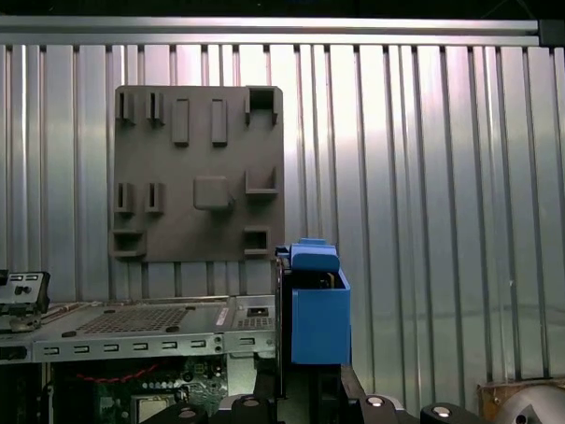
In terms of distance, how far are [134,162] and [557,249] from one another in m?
0.567

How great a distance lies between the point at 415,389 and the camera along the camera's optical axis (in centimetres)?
46.7

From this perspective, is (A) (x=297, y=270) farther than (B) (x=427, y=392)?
No

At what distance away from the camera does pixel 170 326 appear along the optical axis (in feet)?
1.005

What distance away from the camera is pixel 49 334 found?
0.295 meters

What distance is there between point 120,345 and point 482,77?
536 millimetres

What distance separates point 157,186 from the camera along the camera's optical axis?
0.433 m

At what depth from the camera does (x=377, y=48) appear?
49.1 cm

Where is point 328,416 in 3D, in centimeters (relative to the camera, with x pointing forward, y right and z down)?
(12.2, 1.5, 6.9)

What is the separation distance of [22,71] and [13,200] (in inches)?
6.26

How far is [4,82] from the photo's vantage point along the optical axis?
452 millimetres

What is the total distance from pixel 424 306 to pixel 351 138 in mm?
238

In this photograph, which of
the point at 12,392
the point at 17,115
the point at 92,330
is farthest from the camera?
the point at 17,115

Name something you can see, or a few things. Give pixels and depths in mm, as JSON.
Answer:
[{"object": "carrier", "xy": [318, 315], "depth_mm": 120}]

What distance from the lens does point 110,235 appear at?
40.9 cm

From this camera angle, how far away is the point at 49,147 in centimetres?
45.2

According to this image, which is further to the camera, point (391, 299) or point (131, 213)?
point (391, 299)

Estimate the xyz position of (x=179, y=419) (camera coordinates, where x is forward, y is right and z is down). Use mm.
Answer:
(97, -27, 56)
